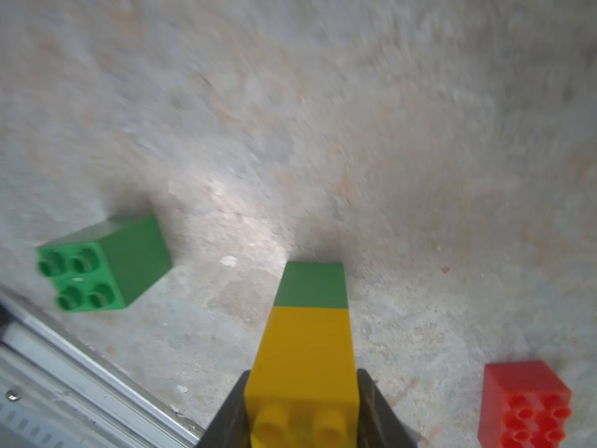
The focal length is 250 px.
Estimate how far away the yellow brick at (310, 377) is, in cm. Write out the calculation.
Actual span ≈ 3.3 cm
Opposite edges: (249, 377), (356, 377)
Span in pixels = 356 - 249 = 107 px
Depth = focal length * actual span / span in pixels = 250 * 3.3 / 107 = 7.7 cm
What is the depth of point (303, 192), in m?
0.13
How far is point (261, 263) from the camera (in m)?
0.14
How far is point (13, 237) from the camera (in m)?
0.15
